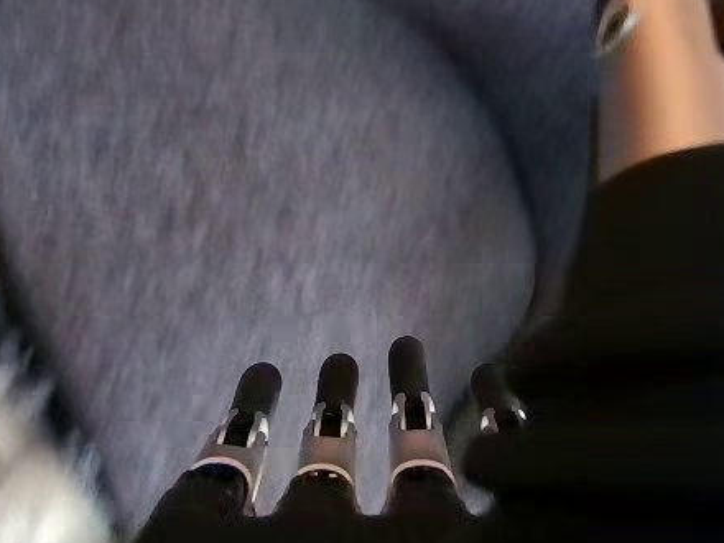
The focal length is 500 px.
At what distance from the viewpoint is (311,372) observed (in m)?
0.35

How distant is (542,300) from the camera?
1.945 feet

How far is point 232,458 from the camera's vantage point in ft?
0.37

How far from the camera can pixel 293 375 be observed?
0.34m

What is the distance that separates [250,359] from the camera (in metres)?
0.32

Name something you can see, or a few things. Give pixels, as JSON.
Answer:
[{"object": "seat", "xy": [214, 173]}]

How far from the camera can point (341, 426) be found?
0.415 feet
